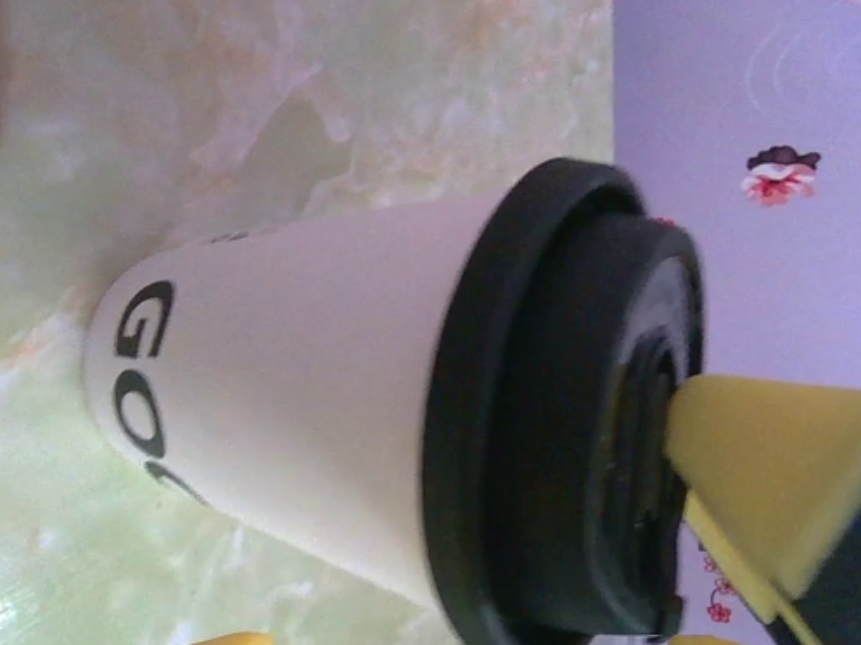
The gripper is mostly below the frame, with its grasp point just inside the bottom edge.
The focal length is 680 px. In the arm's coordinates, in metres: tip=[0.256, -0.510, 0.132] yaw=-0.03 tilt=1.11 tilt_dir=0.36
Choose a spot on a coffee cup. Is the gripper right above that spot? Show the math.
Coffee cup: at (291, 433)
Spot straight below the gripper: (460, 622)
Error right in the picture ≈ 0.002 m
Error up in the picture ≈ 0.024 m
Picture right, in the arm's axes = (cos(yaw), sin(yaw)) = (cos(-0.03), sin(-0.03)) = (1.000, -0.030)
Picture up, in the arm's axes = (-sin(yaw), cos(yaw)) = (0.030, 1.000)
Move = error right × picture right + error up × picture up = 0.002 × (1.000, -0.030) + 0.024 × (0.030, 1.000) = (0.003, 0.024) m
Goal = tip + move = (0.256, -0.510) + (0.003, 0.024) = (0.259, -0.486) m
Length of the move = √(0.003² + 0.024²) = 0.024 m
Lined up (within 0.02 m)? 0.024 ≥ 0.02, so no
